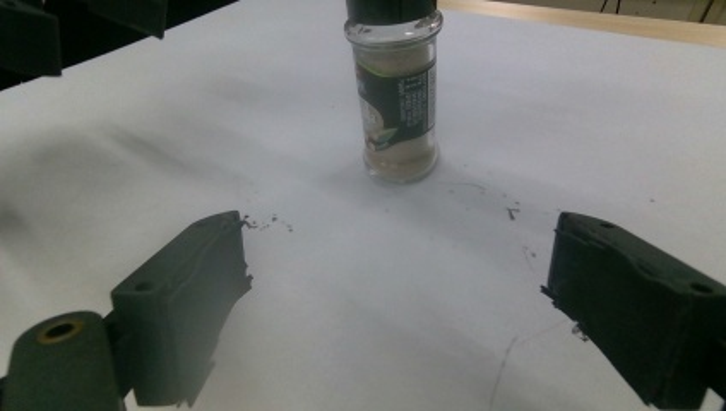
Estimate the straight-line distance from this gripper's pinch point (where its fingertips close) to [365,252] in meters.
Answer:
0.060

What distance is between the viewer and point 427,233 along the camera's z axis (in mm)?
172

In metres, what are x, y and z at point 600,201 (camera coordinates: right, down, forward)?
(0.111, -0.002, 0.173)

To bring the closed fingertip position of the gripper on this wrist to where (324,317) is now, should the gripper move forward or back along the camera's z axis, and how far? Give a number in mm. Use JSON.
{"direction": "forward", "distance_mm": 37}

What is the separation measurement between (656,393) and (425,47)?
0.135m

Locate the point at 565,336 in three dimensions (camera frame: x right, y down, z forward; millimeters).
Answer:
(72, 47, 131)

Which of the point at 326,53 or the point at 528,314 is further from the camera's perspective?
the point at 326,53

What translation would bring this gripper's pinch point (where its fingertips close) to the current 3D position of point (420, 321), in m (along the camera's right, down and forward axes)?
(0.013, 0.038, 0.030)

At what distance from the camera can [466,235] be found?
0.169m

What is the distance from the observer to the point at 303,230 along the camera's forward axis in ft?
0.605

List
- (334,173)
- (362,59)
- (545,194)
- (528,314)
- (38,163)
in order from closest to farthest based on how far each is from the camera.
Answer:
(528,314) → (362,59) → (545,194) → (334,173) → (38,163)

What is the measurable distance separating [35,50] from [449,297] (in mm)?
194

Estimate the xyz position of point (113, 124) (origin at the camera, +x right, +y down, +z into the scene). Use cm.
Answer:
(-19.7, -6.4, 29.2)

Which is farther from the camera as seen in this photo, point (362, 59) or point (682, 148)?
point (682, 148)

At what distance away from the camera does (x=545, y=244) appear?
0.160 meters

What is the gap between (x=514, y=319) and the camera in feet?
0.453

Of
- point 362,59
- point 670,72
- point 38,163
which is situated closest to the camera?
point 362,59

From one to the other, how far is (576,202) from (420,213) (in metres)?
0.073

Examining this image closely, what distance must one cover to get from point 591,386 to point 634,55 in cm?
25.1

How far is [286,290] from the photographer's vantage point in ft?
0.527

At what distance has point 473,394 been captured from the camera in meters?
0.122

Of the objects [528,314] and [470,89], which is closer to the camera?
[528,314]

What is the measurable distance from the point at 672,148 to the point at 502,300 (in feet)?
0.441

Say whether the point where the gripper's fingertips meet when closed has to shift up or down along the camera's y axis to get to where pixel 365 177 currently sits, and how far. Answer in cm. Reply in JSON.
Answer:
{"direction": "up", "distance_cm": 2.2}

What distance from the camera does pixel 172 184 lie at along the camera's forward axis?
0.742 ft

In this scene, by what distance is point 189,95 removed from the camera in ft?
1.024
